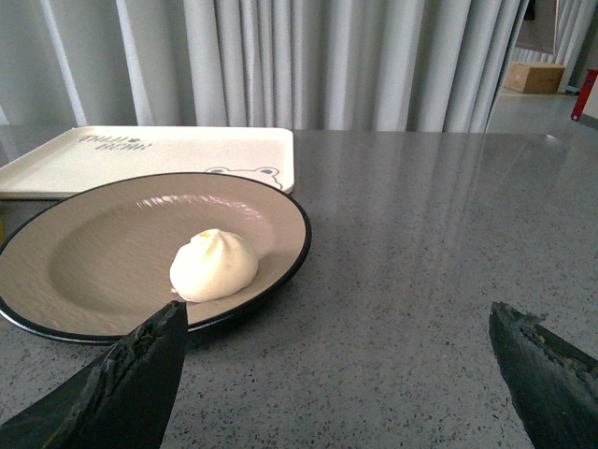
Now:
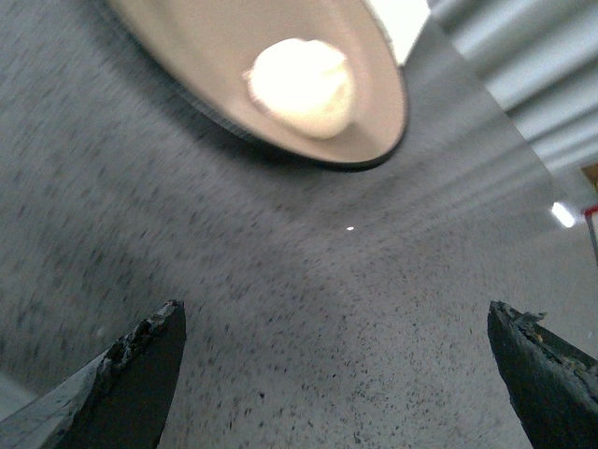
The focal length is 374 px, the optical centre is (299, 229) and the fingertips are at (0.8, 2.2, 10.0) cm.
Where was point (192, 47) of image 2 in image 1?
[128, 307]
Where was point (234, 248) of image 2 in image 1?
[248, 410]
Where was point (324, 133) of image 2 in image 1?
[246, 279]
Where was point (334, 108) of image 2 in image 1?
[232, 262]
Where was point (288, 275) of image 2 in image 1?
[305, 395]
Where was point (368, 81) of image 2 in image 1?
[263, 219]
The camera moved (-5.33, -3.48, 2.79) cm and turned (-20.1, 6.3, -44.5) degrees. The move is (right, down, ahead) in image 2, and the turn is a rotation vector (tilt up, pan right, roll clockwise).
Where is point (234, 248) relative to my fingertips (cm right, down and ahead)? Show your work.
In image 1: (248, 410)
Lens distortion: small
Without the rotation = (248, 410) rotated by (20.1, -6.3, 44.5) degrees = (152, 185)
Parallax in x = 152 - 234 = -82 px
Pixels from centre = 152 - 299 = -147 px
Depth = (focal length * move right - pixels from centre * move ahead) / parallax = (374 * (-5.33) - (-147) * 2.79) / (-82) = (-1993.42 - (-410.13)) / (-82) = -1583.29 / (-82) = 19.3 cm
Right of the camera = (x - centre x) * depth / focal length = (234 - 299) * 19.3 / 374 = -3.4 cm
Down from the camera = (y - centre y) * depth / focal length = (248 - 229) * 19.3 / 374 = 1.0 cm
Offset = (right, down, depth) - fingertips = (-3.4, 1.0, 19.3) - (0.8, 2.2, 10.0) = (-4.2, -1.2, 9.3) cm
Is that point where the fingertips would close? no
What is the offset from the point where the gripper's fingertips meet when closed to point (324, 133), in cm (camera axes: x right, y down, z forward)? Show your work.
In image 1: (246, 279)
Lens distortion: small
Without the rotation = (246, 279) rotated by (20.1, -6.3, 44.5) degrees = (234, 88)
Parallax in x = 234 - 324 = -90 px
Pixels from centre = 234 - 299 = -65 px
Depth = (focal length * move right - pixels from centre * move ahead) / parallax = (374 * (-5.33) - (-65) * 2.79) / (-90) = (-1993.42 - (-181.35)) / (-90) = -1812.07 / (-90) = 20.1 cm
Right of the camera = (x - centre x) * depth / focal length = (324 - 299) * 20.1 / 374 = 1.3 cm
Down from the camera = (y - centre y) * depth / focal length = (133 - 229) * 20.1 / 374 = -5.2 cm
Offset = (right, down, depth) - fingertips = (1.3, -5.2, 20.1) - (0.8, 2.2, 10.0) = (0.5, -7.4, 10.1) cm
Is that point where the fingertips would close? no
